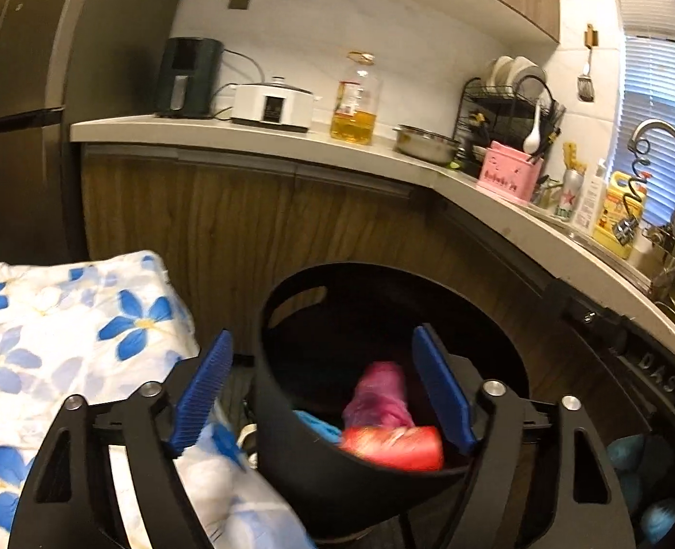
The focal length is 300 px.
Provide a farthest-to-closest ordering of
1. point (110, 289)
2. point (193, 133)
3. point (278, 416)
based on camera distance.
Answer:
point (193, 133) → point (110, 289) → point (278, 416)

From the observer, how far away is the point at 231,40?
84.0cm

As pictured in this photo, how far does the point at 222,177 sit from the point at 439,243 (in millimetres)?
542

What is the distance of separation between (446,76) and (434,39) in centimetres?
18.1

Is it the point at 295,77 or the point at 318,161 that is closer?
the point at 318,161

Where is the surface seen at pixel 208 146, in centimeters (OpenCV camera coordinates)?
(-29.2, -28.8, 57.4)

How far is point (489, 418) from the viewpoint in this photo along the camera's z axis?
0.215 ft

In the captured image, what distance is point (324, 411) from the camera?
13.61 inches

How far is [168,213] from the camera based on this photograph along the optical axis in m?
0.646

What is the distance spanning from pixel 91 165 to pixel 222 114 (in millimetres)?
545

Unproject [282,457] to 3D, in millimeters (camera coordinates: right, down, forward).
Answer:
(-34, 120, 163)

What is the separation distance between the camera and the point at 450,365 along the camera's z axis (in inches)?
3.50

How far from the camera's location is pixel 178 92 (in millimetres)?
700

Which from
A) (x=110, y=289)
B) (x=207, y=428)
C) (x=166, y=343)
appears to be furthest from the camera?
(x=110, y=289)

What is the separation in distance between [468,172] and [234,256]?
97.0 centimetres

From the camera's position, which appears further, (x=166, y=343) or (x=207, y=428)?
(x=166, y=343)

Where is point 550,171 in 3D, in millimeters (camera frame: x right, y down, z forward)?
(824, -373, 855)

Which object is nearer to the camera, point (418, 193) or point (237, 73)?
point (418, 193)

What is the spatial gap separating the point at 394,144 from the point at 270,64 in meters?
0.611

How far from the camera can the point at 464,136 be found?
115.2cm

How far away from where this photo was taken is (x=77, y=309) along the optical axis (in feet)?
0.749

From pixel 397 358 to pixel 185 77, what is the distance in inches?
38.51

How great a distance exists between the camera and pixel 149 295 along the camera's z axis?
289 millimetres
